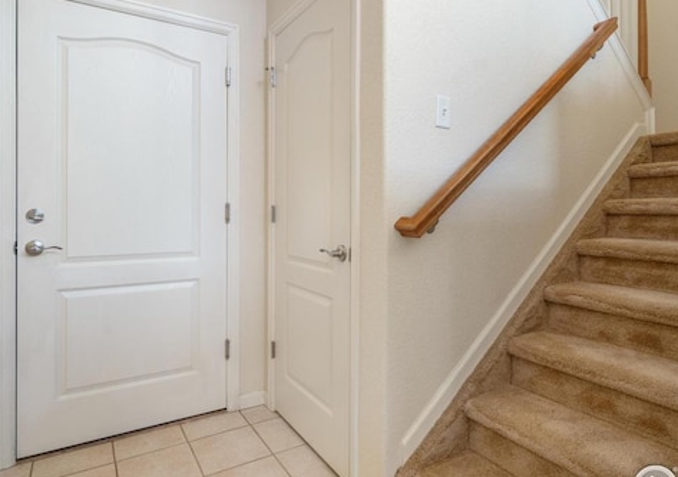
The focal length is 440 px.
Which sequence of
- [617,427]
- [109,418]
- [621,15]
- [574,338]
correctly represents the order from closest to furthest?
1. [617,427]
2. [574,338]
3. [109,418]
4. [621,15]

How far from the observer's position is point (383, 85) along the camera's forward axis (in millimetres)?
1470

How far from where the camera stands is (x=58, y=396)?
198 centimetres

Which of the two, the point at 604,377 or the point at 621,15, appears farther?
the point at 621,15

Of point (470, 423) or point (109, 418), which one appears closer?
point (470, 423)

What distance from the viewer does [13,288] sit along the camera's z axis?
188cm

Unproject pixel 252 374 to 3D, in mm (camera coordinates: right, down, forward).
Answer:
(-470, 747, 2423)

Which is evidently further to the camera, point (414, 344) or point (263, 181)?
point (263, 181)

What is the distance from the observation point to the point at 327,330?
1854mm

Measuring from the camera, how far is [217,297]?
7.59ft

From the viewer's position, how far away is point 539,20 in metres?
1.96

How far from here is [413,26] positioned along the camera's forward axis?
60.0 inches

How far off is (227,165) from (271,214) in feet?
1.13

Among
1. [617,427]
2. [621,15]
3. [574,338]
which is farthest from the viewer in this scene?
[621,15]

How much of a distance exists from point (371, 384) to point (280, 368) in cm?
86

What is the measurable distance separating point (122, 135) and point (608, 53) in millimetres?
2577

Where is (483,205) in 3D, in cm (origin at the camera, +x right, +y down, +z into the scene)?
(58, -13, 172)

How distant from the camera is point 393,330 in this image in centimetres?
150

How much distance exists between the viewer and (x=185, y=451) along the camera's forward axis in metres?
1.97

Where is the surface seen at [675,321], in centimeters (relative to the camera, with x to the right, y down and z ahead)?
(114, 28, 145)

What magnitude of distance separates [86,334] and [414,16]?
1.94 meters

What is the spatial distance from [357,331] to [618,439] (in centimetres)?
88

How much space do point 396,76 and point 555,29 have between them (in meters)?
1.09
